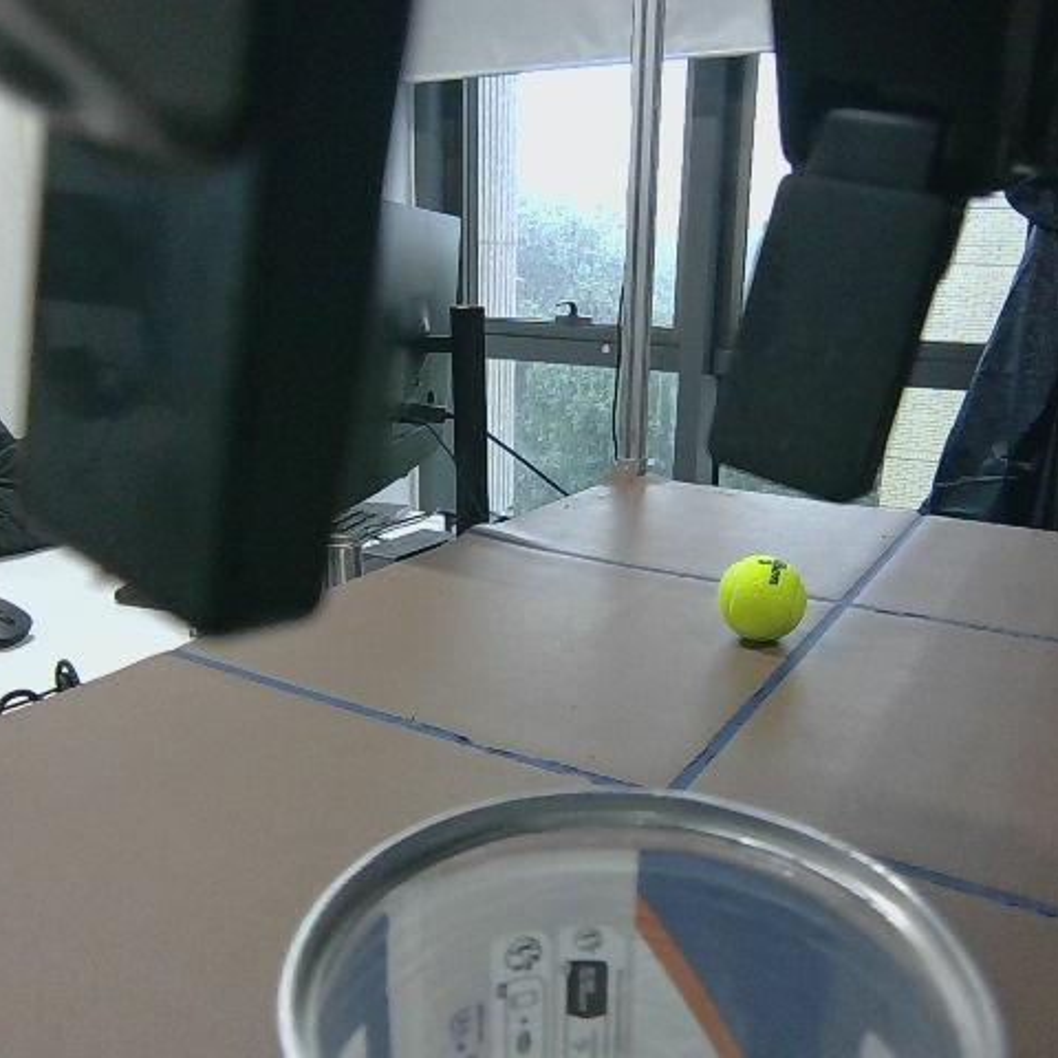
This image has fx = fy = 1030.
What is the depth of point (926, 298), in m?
0.166
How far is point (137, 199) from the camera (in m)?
0.097
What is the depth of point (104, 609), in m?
1.146
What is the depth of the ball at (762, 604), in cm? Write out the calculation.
Physical span ≈ 6.6 cm
Opposite edges: (762, 556), (762, 642)
Apparent span = 642 − 556 = 86 px
Distance from the camera = focal length × physical span / apparent span = 1030 × 6.6 / 86 = 79.0 cm
